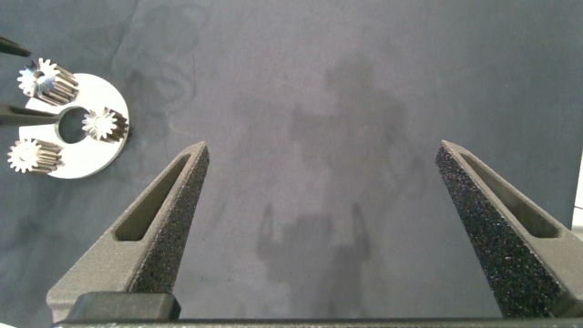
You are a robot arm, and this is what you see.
[INFO] pixel 162,277 distance to camera: 3.2 inches
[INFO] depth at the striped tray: not found
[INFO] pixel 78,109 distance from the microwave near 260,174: not found
[INFO] can see the disc: yes
[INFO] range pixel 146,16 to pixel 288,287: 16.1 inches
